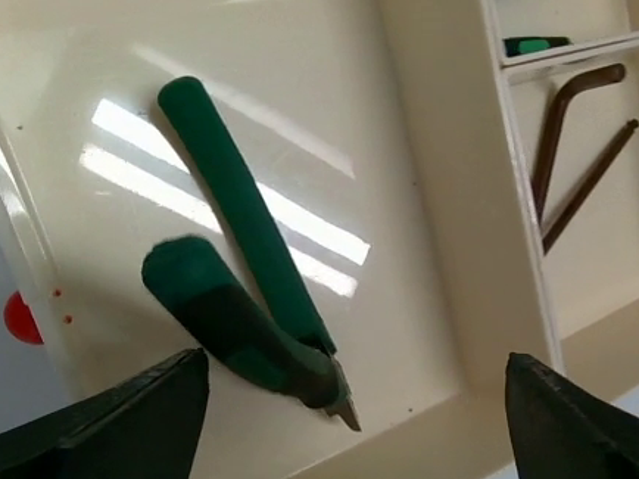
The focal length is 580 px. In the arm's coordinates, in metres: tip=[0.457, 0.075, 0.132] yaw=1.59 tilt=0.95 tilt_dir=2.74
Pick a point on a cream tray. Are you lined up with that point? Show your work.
Cream tray: at (432, 162)
Going straight down, the gripper lands at: (236, 328)
Gap right in the image: about 0.084 m
Gap up in the image: about 0.073 m
Image right, in the arm's axes = (cos(yaw), sin(yaw)) = (cos(1.59), sin(1.59)) = (-0.019, 1.000)
Image up, in the arm's axes = (-sin(yaw), cos(yaw)) = (-1.000, -0.019)
Move = gap right * image right + gap up * image up = 0.084 * (-0.019, 1.000) + 0.073 * (-1.000, -0.019) = (-0.075, 0.083) m
Goal = tip + move = (0.457, 0.075) + (-0.075, 0.083) = (0.382, 0.158) m
Distance to move = sqrt((-0.075)^2 + 0.083^2) = 0.112 m
Lined up (within 0.02 m)? 0.112 >= 0.02, so no
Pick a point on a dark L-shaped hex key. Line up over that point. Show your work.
Dark L-shaped hex key: at (557, 126)
Going straight down, the gripper lands at: (236, 328)
Gap right in the image: about 0.167 m
Gap up in the image: about 0.101 m
Image right, in the arm's axes = (cos(yaw), sin(yaw)) = (cos(1.59), sin(1.59)) = (-0.019, 1.000)
Image up, in the arm's axes = (-sin(yaw), cos(yaw)) = (-1.000, -0.019)
Move = gap right * image right + gap up * image up = 0.167 * (-0.019, 1.000) + 0.101 * (-1.000, -0.019) = (-0.104, 0.165) m
Goal = tip + move = (0.457, 0.075) + (-0.104, 0.165) = (0.353, 0.240) m
Distance to move = sqrt((-0.104)^2 + 0.165^2) = 0.195 m
Lined up already (within 0.02 m)? 0.195 >= 0.02, so no
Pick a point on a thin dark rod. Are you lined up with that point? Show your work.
Thin dark rod: at (589, 187)
Going straight down, the gripper lands at: (236, 328)
Gap right in the image: about 0.194 m
Gap up in the image: about 0.070 m
Image right, in the arm's axes = (cos(yaw), sin(yaw)) = (cos(1.59), sin(1.59)) = (-0.019, 1.000)
Image up, in the arm's axes = (-sin(yaw), cos(yaw)) = (-1.000, -0.019)
Move = gap right * image right + gap up * image up = 0.194 * (-0.019, 1.000) + 0.070 * (-1.000, -0.019) = (-0.074, 0.193) m
Goal = tip + move = (0.457, 0.075) + (-0.074, 0.193) = (0.383, 0.268) m
Distance to move = sqrt((-0.074)^2 + 0.193^2) = 0.207 m
Lined up (within 0.02 m)? 0.207 >= 0.02, so no
